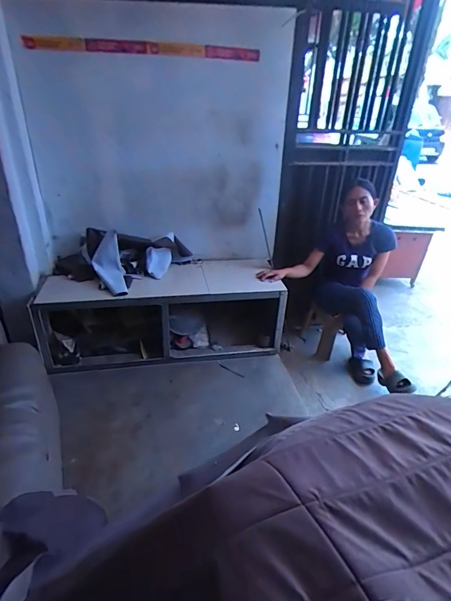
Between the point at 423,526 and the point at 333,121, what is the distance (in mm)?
2081

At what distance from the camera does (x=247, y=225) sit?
78.19 inches

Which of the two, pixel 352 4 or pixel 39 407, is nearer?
pixel 39 407

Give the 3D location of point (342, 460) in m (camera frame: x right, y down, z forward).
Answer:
(0.183, 0.250, 0.563)

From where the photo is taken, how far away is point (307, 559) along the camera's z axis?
0.421 metres

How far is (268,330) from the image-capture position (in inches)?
73.24

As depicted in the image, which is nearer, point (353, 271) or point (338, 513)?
point (338, 513)

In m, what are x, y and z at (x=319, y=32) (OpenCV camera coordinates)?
(0.443, -1.270, 1.704)

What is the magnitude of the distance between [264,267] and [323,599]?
171.2cm

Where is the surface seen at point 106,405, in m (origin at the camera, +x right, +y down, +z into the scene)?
(-0.509, 0.451, 1.543)

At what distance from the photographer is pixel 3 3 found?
1.165m

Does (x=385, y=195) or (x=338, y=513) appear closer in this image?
(x=338, y=513)

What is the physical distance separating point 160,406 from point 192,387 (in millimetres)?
167

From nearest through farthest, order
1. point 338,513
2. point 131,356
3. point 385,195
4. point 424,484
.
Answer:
point 338,513, point 424,484, point 131,356, point 385,195

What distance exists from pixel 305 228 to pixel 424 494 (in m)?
1.629

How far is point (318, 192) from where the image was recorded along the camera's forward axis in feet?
6.286

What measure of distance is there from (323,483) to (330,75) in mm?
2143

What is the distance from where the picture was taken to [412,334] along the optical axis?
258.3cm

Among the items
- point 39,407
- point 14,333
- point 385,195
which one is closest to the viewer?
point 39,407

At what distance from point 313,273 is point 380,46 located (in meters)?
1.190

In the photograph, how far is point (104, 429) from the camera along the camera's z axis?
4.803 feet

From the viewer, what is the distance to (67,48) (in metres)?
1.366

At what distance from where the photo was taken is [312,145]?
1850mm
